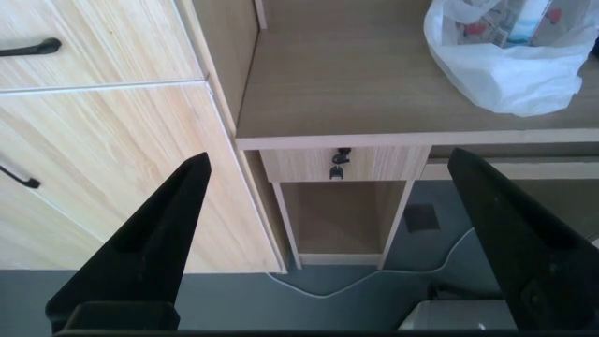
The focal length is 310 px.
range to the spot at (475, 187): 11 centimetres
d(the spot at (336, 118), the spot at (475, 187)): 39 centimetres
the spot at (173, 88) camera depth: 41 centimetres
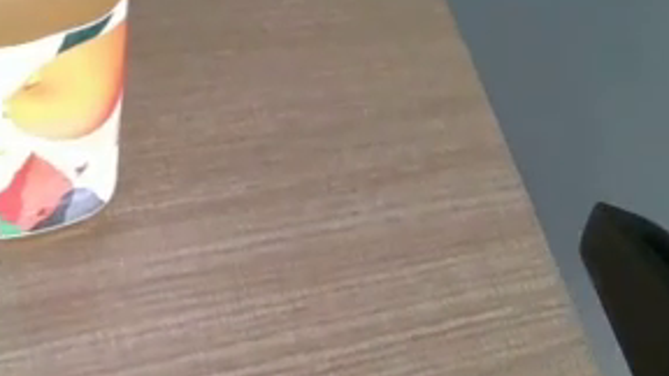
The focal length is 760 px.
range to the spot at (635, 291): 11 centimetres
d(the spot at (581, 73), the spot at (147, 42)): 128 centimetres
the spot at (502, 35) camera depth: 146 centimetres
